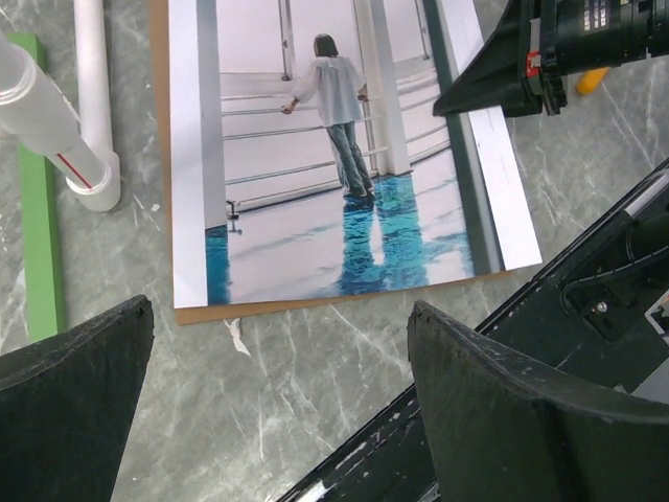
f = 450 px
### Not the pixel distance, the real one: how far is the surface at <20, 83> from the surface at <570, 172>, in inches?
about 18.8in

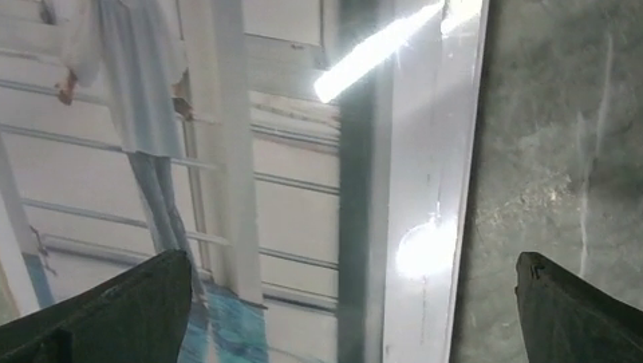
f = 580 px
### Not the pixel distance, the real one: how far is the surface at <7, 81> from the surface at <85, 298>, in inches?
about 8.6in

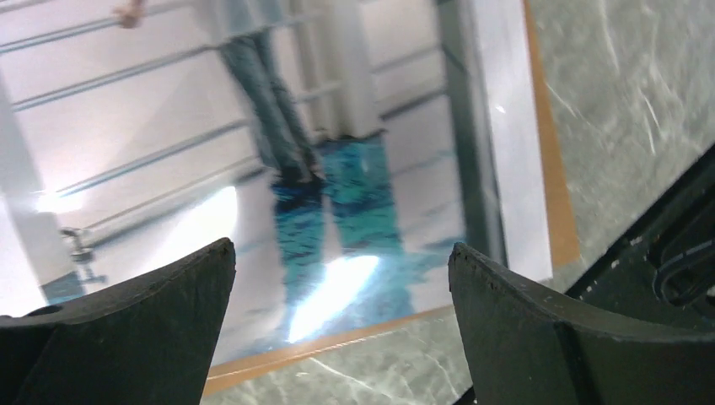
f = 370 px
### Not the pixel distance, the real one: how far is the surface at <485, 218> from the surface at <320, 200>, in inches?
about 3.7in

